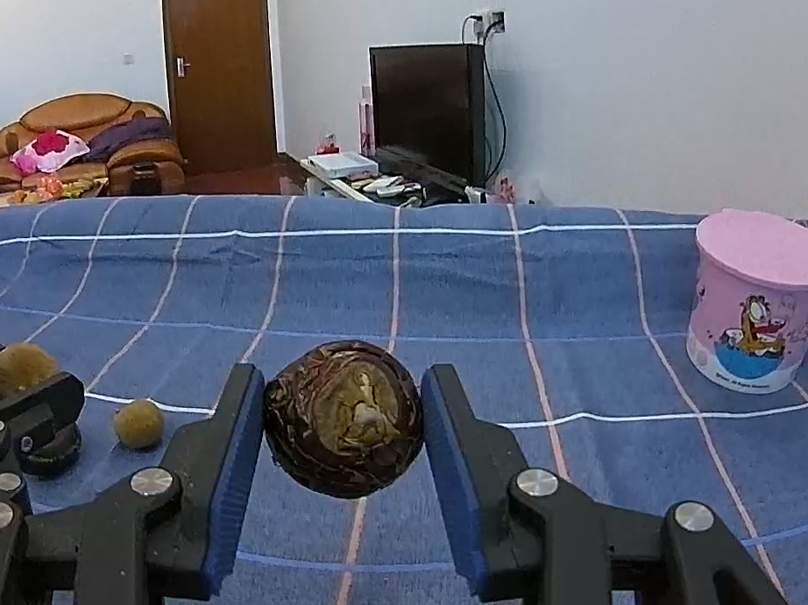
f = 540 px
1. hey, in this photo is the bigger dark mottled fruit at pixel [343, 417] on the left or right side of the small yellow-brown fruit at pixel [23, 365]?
Right.
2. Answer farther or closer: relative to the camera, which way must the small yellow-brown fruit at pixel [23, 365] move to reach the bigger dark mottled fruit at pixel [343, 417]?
Closer.
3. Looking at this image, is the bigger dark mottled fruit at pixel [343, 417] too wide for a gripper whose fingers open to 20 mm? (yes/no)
Yes.
